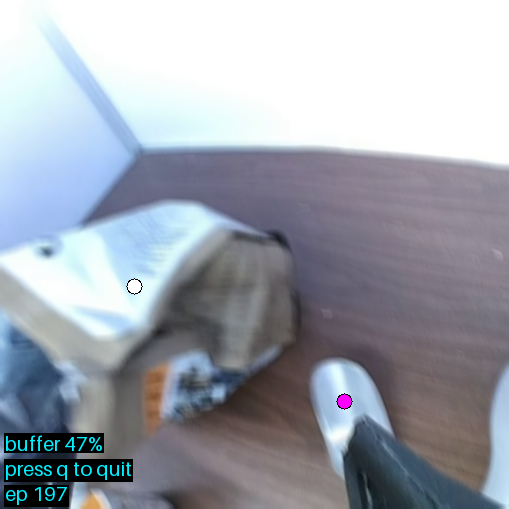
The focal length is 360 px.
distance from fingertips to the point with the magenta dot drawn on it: 229 millimetres
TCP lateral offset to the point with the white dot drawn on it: 43 millimetres to the left
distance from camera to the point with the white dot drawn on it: 211 millimetres
